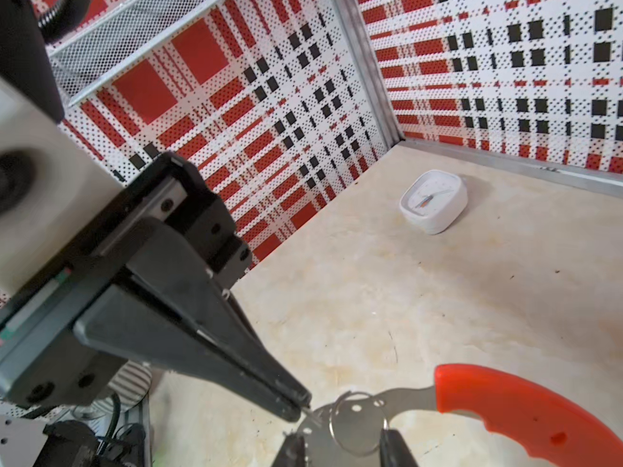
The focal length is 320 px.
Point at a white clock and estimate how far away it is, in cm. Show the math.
Pixel: (432, 204)
Edge pixels: (413, 224), (457, 176)
Apparent span = sqrt((457 - 413)**2 + (224 - 176)**2) = 65 px
True span ~ 9.7 cm
Depth = focal length * true span / apparent span = 320 * 9.7 / 65 = 47.8 cm
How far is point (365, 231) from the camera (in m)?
0.600
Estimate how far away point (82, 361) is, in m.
0.117
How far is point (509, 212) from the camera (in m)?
0.473
